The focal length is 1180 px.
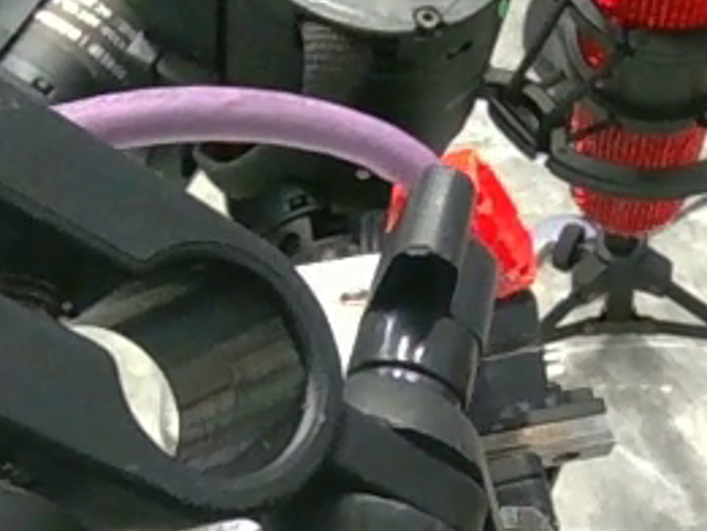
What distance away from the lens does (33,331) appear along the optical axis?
0.085 m

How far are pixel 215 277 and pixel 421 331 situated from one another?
0.027 metres

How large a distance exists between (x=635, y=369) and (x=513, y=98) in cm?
28.8

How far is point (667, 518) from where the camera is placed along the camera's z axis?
494 mm

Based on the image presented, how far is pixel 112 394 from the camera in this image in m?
0.087

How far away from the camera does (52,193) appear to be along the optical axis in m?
0.091

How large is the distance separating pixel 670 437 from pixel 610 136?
0.888ft

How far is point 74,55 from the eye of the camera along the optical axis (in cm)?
26.9

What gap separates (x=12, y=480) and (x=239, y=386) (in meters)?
0.022

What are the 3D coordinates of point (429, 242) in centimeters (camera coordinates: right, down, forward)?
(0.8, -0.2, 12.2)

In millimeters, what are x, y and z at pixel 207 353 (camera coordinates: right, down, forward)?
(-12, 8, 103)

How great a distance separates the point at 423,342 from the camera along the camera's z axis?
118mm

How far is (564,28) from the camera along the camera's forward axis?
277mm

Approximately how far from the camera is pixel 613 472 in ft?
1.678

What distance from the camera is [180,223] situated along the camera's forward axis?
0.318ft

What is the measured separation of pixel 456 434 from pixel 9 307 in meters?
0.043

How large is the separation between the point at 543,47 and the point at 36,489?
214mm

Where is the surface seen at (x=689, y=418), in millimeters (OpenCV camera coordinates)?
(153, 69, 520)
